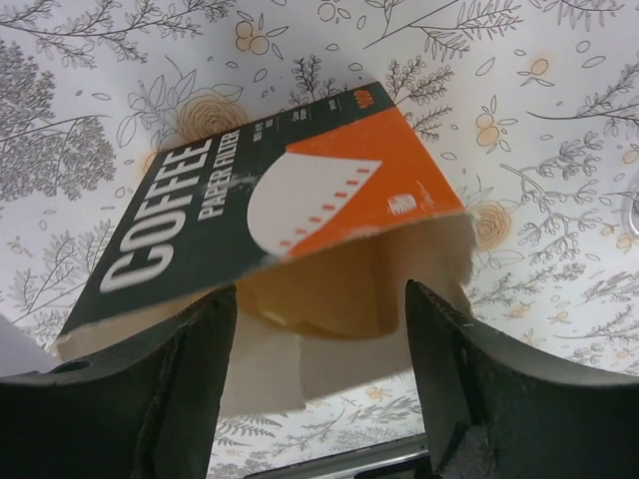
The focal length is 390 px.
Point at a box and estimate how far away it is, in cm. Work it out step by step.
Location: (316, 207)
Edge pixels: (72, 311), (448, 186)
Apparent size = √((448 − 72)² + (311 − 186)²) = 396 px
Real size ≈ 12.5 cm
Depth = focal length × real size / apparent size = 390 × 12.5 / 396 = 12.3 cm
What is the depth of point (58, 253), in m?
0.261
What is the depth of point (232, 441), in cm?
39.8
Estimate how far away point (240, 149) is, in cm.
18.9
